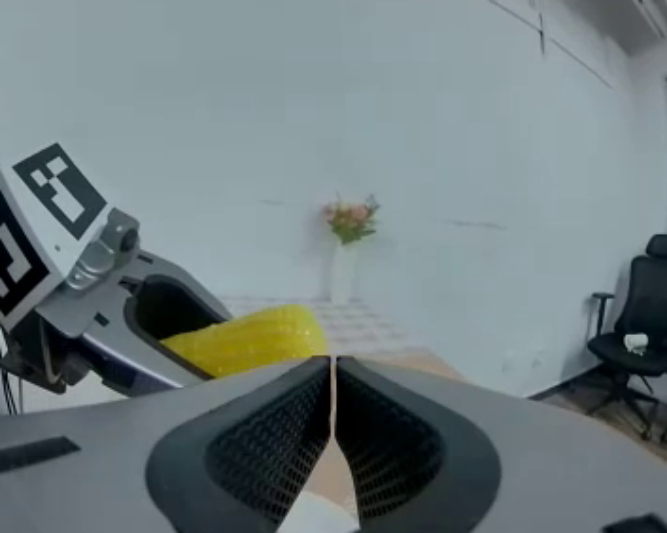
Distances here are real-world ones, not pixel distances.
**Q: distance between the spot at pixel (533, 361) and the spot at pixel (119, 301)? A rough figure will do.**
Looks like 75 in.

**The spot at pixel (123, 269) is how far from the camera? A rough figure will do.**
Roughly 7 in from the viewpoint.

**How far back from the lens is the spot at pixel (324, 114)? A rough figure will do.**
Roughly 33 in from the viewpoint.

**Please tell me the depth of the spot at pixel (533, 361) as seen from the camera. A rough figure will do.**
Roughly 57 in.

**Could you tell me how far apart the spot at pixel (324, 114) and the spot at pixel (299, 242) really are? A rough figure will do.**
Estimated: 17 in.

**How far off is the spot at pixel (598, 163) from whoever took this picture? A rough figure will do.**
I'd say 50 in.

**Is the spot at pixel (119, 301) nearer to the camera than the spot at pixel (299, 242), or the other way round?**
It's the spot at pixel (119, 301).

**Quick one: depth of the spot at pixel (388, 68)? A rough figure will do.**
Close to 33 in.

